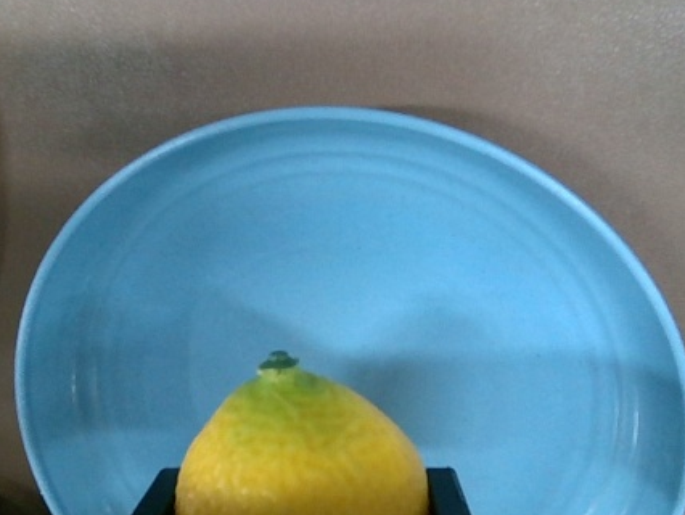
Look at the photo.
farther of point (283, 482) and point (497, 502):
point (497, 502)
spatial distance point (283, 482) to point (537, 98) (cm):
11.9
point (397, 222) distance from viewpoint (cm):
17.6
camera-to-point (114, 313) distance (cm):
19.4
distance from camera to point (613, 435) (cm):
17.9
